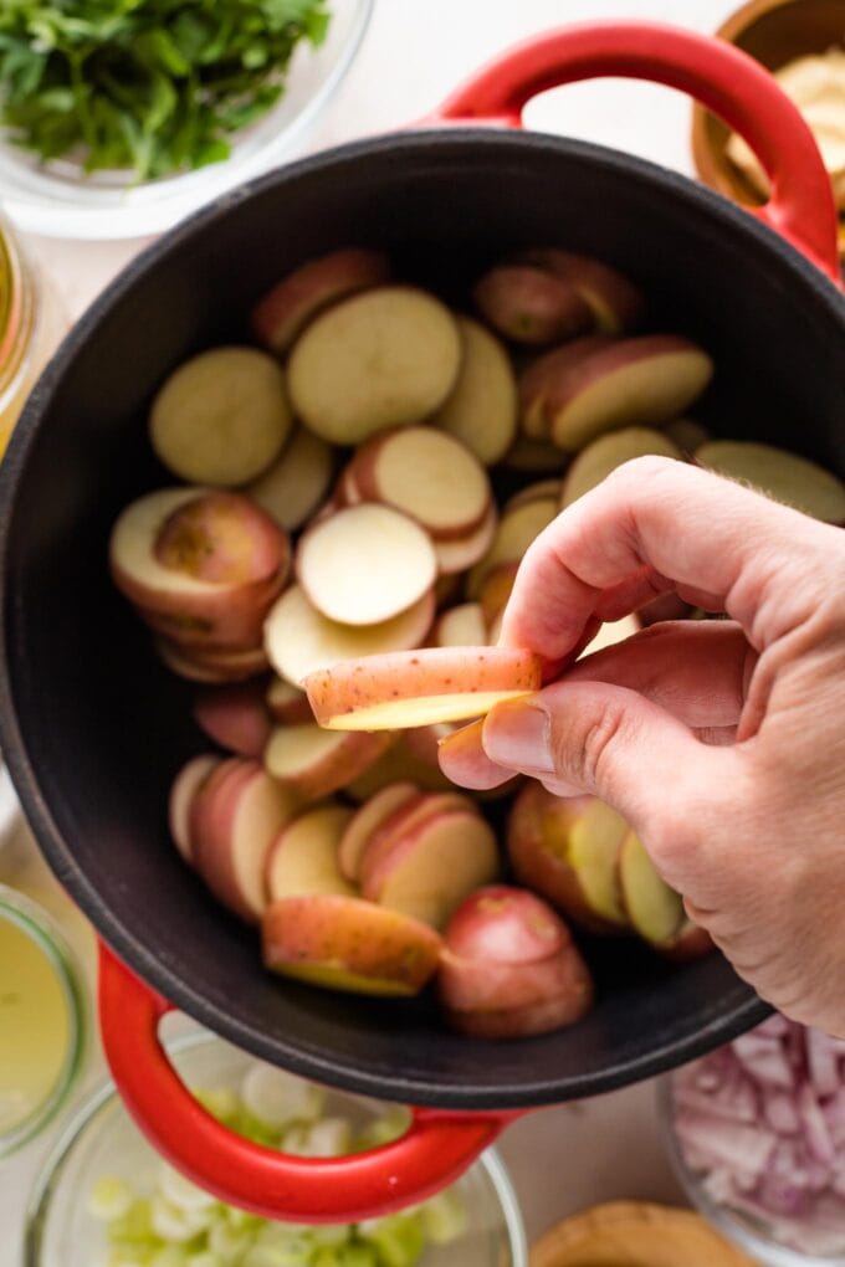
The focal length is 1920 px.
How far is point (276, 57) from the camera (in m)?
0.616
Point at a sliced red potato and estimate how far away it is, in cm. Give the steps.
Location: (420, 687)
Endpoints: (312, 702), (539, 670)
Span in the image = √((539 − 312)² + (702 − 670)²) = 229 px
Actual span ≈ 4.9 cm
Distance = focal length × actual span ÷ span in the image = 1920 × 4.9 ÷ 229 = 41.1 cm
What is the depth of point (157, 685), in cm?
63.4
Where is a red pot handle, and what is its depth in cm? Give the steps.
Location: (259, 1163)
Endpoints: (107, 1057), (430, 1194)
Span in the image = √((430 − 107)² + (1194 − 1057)²) = 351 px
Actual span ≈ 9.4 cm
Distance = focal length × actual span ÷ span in the image = 1920 × 9.4 ÷ 351 = 51.4 cm
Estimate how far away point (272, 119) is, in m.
0.629
